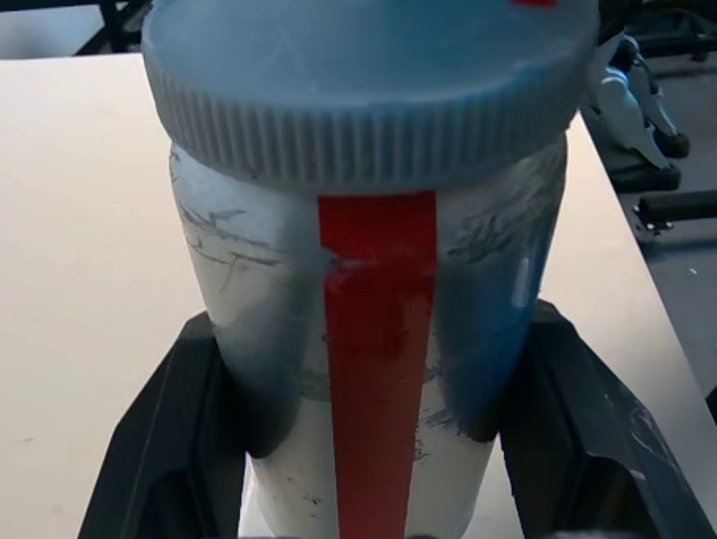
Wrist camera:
How far away does the bottle located at (291,274) sit from the point where this was shot? -> 7.2 cm
The surface at (360,356) is how far from the camera? -> 7.8 cm
What's the depth to the surface at (244,301)? -> 8.0 cm
In the actual world, the surface at (360,356) is how far from the bottle located at (291,274)? -> 1.5 cm
